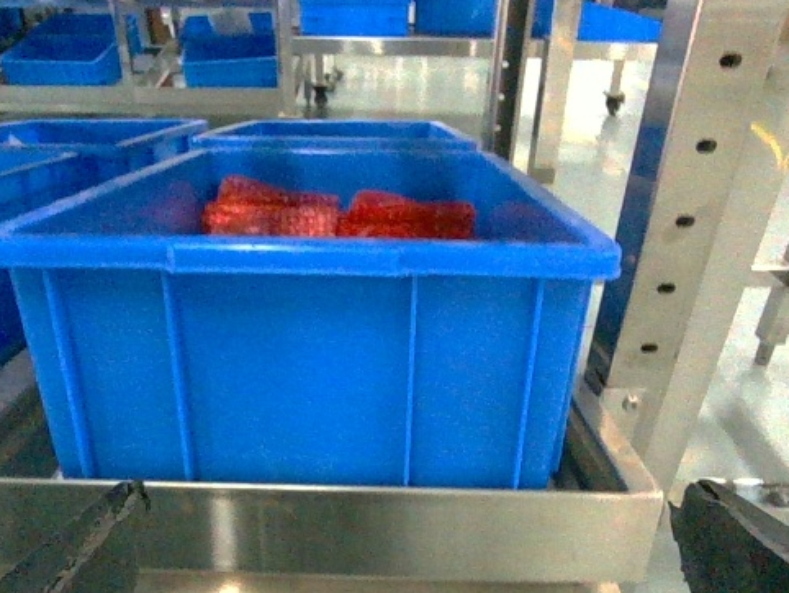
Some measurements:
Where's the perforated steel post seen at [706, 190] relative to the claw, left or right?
Right

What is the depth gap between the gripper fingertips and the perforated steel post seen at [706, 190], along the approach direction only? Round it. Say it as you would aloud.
Thirteen inches

